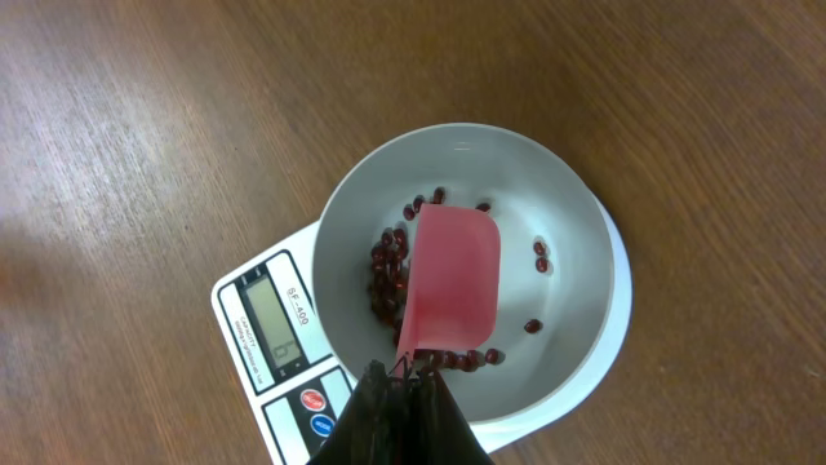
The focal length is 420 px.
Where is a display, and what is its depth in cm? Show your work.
Position in the image: (267, 309)
Edges: (255, 281), (289, 362)
Size in the image = √((289 - 255)² + (362 - 281)²) = 88 px
Physical size ≈ 5.1 cm
Distance = focal length · physical size / size in the image = 420 · 5.1 / 88 = 24.3 cm
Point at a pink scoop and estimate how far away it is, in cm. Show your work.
Position in the image: (448, 323)
Edges: (444, 349), (464, 208)
Size in the image = √((464 - 444)² + (349 - 208)²) = 142 px
Physical size ≈ 4.7 cm
Distance = focal length · physical size / size in the image = 420 · 4.7 / 142 = 13.9 cm
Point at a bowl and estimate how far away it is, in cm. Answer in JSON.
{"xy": [494, 168], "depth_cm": 19.5}
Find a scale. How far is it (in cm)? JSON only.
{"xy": [297, 381], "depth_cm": 23.4}
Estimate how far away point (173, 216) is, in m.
0.286
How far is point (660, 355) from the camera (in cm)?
22.6
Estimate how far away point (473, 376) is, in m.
0.190
